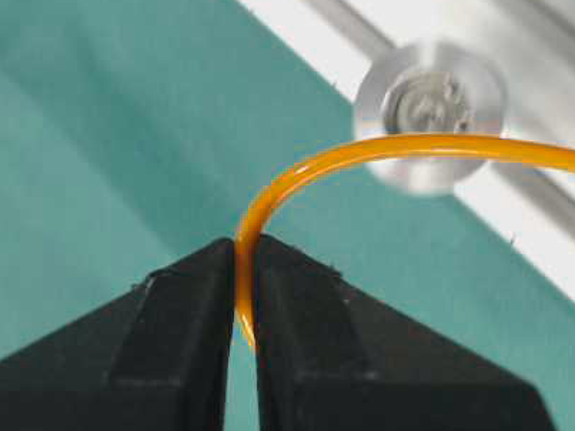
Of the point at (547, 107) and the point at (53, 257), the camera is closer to the point at (547, 107).
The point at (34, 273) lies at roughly 316 millimeters from the camera.
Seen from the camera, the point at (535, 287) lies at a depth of 259 millimeters.
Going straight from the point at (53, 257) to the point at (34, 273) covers 10 millimeters.
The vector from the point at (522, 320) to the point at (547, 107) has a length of 65 millimeters.
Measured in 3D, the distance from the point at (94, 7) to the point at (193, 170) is 62 millimeters.
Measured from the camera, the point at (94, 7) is 295 millimeters away.
